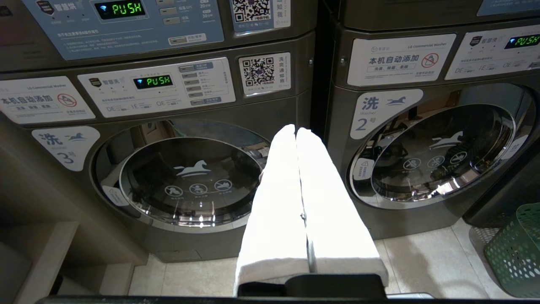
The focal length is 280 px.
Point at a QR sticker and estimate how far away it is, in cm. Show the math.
Location: (255, 12)
Edge pixels: (233, 11), (271, 11)
Apparent span = 271 - 233 = 38 px
Physical span ≈ 6.3 cm
Distance = focal length * physical span / apparent span = 280 * 6.3 / 38 = 46.4 cm
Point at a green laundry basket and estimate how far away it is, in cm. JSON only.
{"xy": [512, 249], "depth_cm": 100.9}
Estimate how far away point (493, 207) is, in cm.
115.1
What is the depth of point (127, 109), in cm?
56.7
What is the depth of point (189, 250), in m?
1.15
